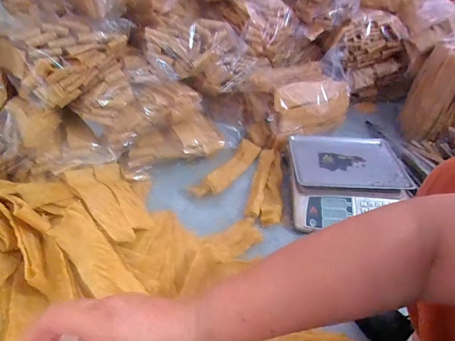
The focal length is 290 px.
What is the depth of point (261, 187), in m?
0.941
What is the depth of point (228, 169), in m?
0.964
